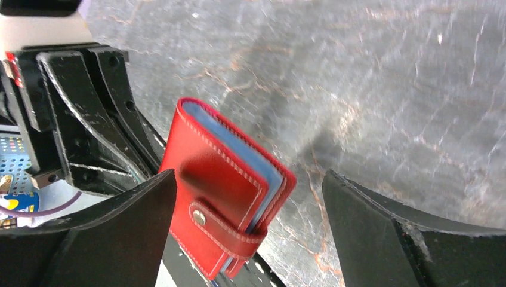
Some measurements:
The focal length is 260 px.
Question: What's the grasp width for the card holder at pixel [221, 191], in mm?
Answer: Maybe 77 mm.

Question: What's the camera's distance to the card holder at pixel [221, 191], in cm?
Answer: Looks like 14.0 cm.

